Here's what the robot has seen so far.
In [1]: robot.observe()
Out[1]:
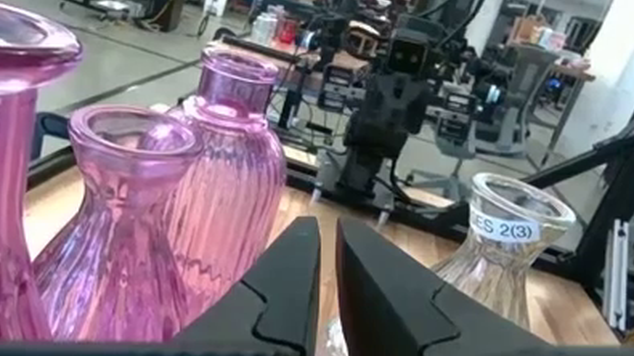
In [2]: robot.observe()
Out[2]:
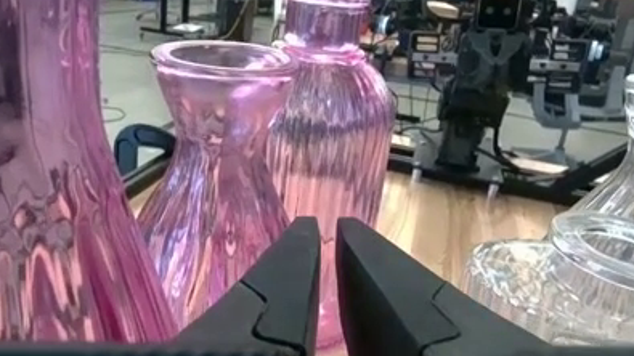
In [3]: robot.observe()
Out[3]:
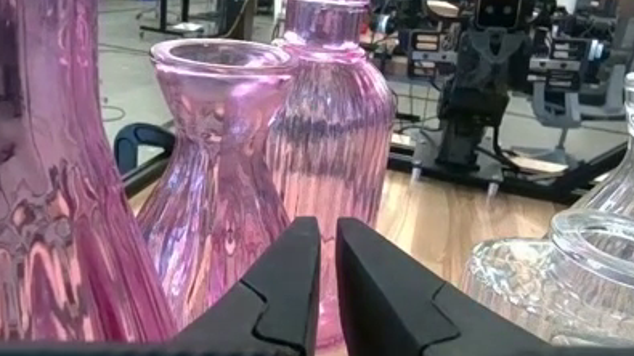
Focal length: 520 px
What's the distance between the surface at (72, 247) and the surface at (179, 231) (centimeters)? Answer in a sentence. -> The Euclidean distance from the surface at (72, 247) to the surface at (179, 231) measures 6.5 centimeters.
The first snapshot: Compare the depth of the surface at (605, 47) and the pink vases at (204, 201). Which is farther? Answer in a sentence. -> In terms of distance to the camera, between the surface at (605, 47) and the pink vases at (204, 201) the larger belongs to the surface at (605, 47).
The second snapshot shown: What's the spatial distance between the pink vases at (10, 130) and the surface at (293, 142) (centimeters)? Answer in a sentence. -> The pink vases at (10, 130) and the surface at (293, 142) sit about 11.2 centimeters from each other.
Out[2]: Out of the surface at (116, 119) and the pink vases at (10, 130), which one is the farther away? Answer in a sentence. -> Of the pair the surface at (116, 119) and the pink vases at (10, 130), the one farther out is the surface at (116, 119).
